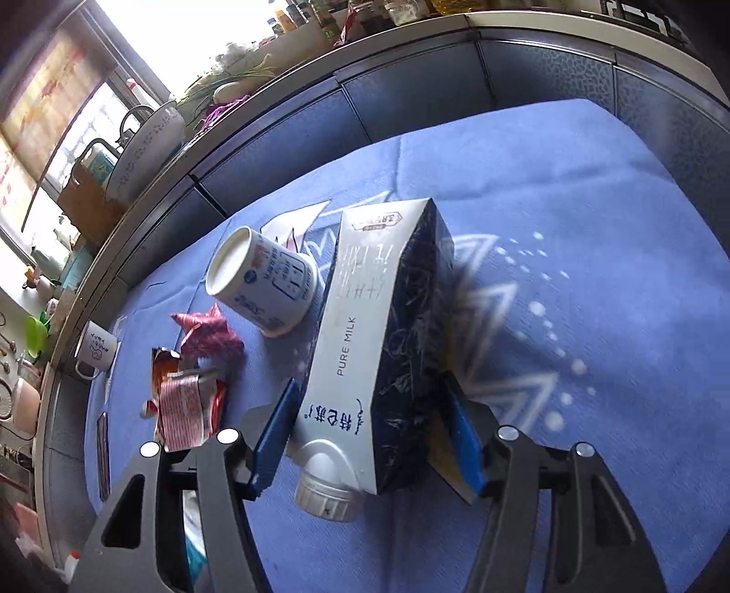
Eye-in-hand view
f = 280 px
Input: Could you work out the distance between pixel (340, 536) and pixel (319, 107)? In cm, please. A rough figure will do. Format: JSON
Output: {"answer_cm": 67}
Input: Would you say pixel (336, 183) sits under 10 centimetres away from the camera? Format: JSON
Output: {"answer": false}
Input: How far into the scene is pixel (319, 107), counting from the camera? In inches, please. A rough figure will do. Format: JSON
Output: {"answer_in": 19}
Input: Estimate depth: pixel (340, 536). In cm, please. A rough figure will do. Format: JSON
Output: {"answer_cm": 11}
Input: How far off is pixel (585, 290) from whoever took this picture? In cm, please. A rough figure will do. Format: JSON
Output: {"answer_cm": 11}
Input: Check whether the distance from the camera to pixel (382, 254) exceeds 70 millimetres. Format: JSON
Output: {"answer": true}
